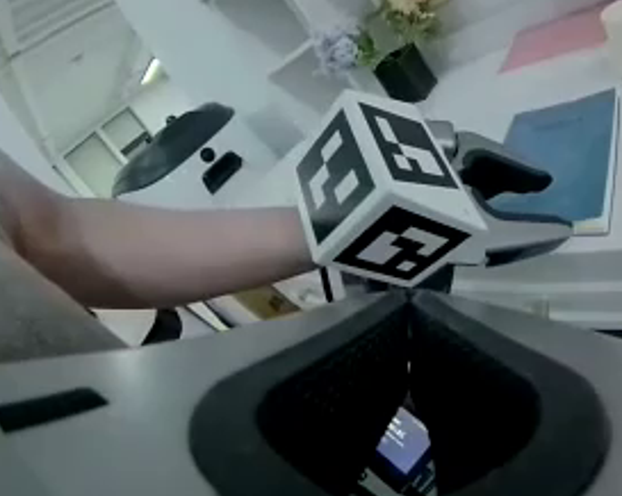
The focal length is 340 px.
**Question:** What's the range from the camera to the notebook at (577, 153), in mm? A rough figure will do. Tell me briefly.
**Answer:** Roughly 269 mm from the viewpoint.

**Question:** What's the range from the camera to the spot at pixel (285, 233), in mm? A rough figure will do. Tell me briefly.
**Answer:** Roughly 261 mm from the viewpoint.

**Question:** What's the range from the camera to the spot at pixel (561, 187), in mm? A rough figure will do. Tell me briefly.
**Answer:** Roughly 264 mm from the viewpoint.

**Question:** What's the range from the camera to the spot at pixel (584, 283), in mm? A rough figure will do. Tell me briefly.
**Answer:** Roughly 268 mm from the viewpoint.

